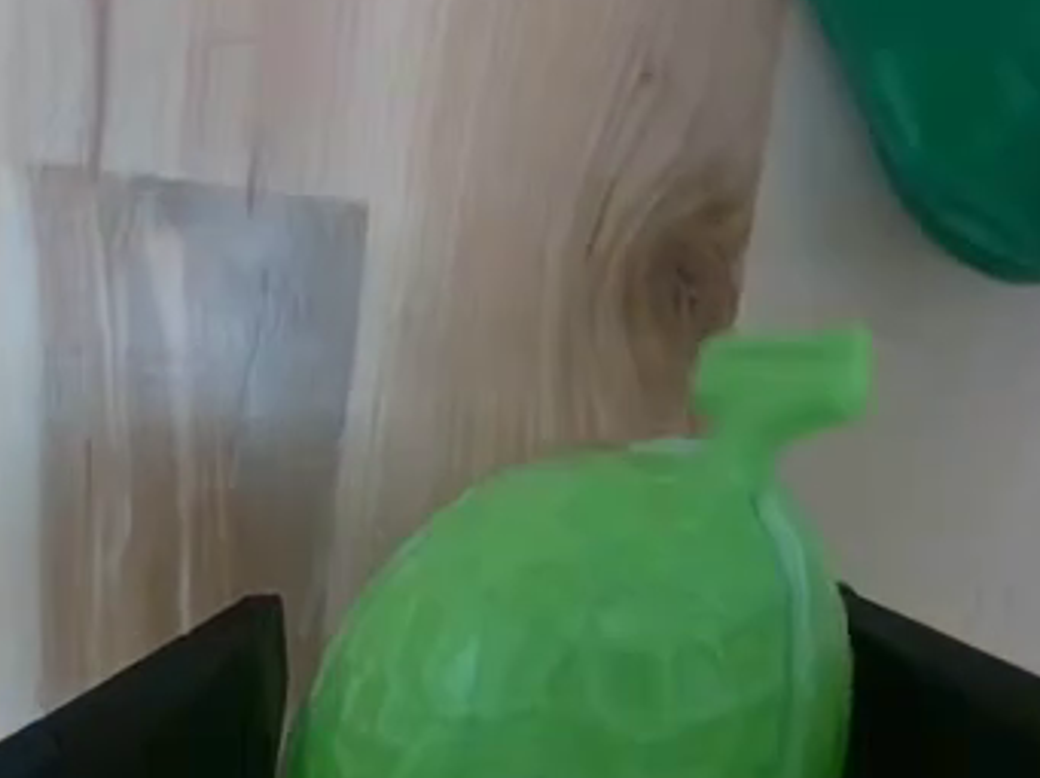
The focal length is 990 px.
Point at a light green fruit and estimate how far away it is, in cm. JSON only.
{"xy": [571, 736], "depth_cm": 8.0}
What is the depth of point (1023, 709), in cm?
7.3
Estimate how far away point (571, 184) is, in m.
0.113
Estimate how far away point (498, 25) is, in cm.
11.1
